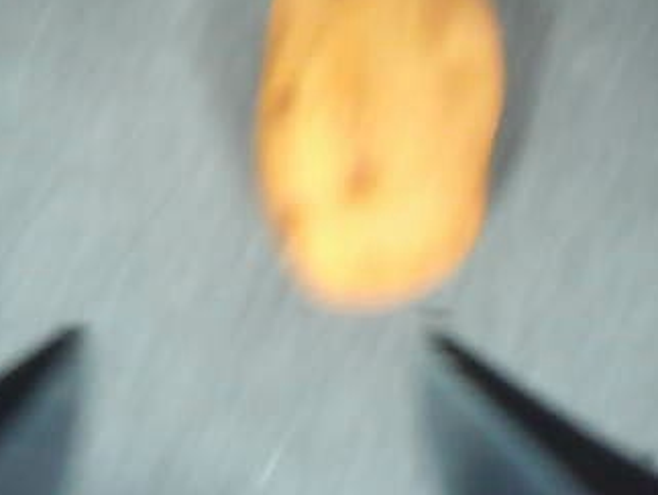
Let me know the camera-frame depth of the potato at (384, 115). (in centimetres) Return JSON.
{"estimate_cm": 22.0}
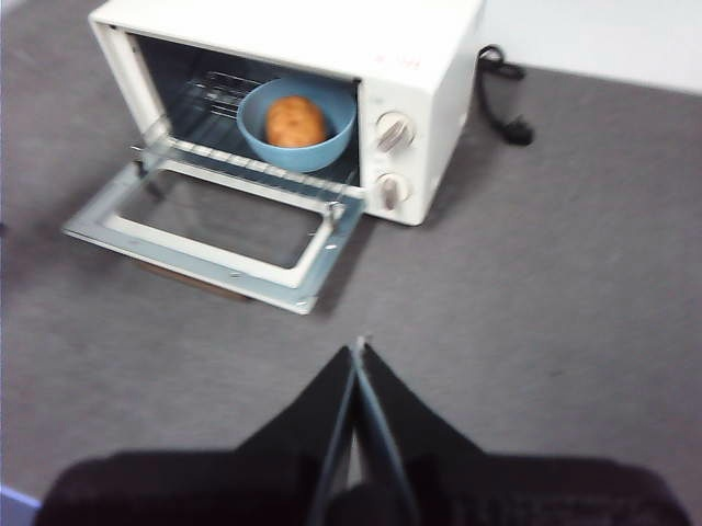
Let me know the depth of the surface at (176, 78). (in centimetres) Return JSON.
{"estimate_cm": 58.1}
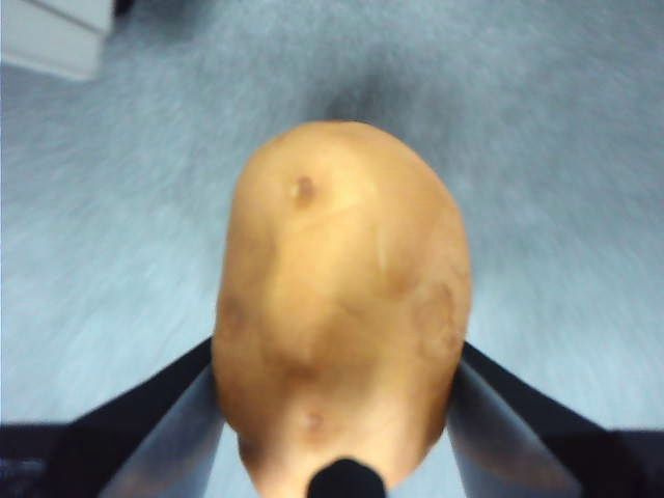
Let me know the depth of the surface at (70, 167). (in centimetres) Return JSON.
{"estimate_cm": 16.0}
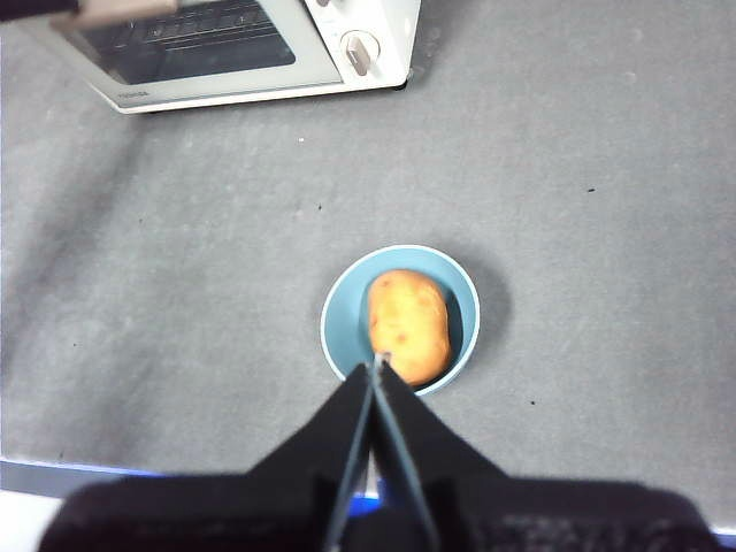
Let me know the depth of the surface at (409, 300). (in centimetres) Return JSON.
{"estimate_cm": 37.7}
